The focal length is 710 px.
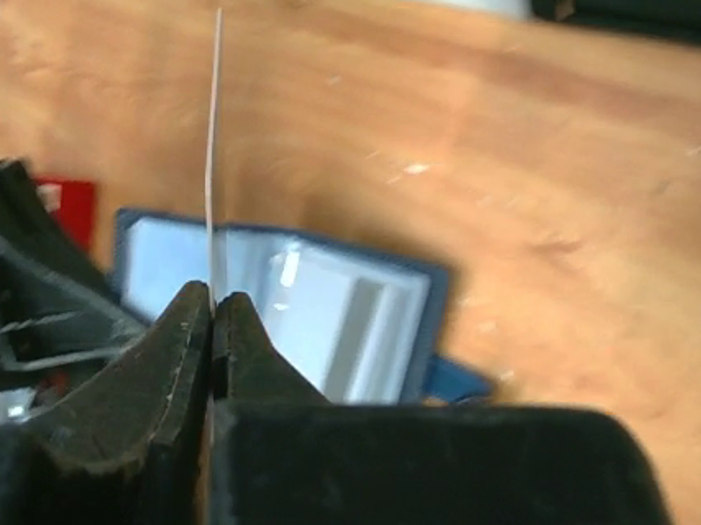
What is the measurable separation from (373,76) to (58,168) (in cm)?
32.6

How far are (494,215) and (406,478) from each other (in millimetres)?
290

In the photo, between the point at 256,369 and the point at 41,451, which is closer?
the point at 41,451

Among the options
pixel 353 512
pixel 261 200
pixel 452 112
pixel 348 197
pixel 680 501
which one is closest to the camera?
pixel 353 512

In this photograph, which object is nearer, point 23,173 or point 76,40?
point 23,173

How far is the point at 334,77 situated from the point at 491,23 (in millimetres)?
90

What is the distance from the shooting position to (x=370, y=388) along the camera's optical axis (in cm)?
33.3

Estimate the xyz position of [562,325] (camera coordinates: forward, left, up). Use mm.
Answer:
(301, -83, -25)

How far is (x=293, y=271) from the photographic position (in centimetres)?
34.0

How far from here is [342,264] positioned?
332mm

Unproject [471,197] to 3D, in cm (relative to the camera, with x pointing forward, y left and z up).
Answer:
(32.2, -5.2, 2.9)

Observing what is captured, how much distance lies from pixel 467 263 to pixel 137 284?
0.501 ft

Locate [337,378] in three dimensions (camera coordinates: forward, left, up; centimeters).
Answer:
(34.1, 0.8, -5.4)

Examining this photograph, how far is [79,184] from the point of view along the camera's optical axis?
50.9 cm

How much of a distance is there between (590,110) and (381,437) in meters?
0.278

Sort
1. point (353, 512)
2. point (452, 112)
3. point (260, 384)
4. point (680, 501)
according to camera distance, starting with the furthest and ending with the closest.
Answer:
point (452, 112) > point (680, 501) > point (260, 384) > point (353, 512)

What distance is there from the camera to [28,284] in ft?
1.086

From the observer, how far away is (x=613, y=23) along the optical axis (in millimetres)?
249

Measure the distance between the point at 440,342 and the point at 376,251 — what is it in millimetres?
51

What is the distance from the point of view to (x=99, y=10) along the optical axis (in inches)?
20.00

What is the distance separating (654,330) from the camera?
28.0cm

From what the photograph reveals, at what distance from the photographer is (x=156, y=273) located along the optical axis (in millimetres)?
325

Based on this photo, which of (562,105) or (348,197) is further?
(348,197)
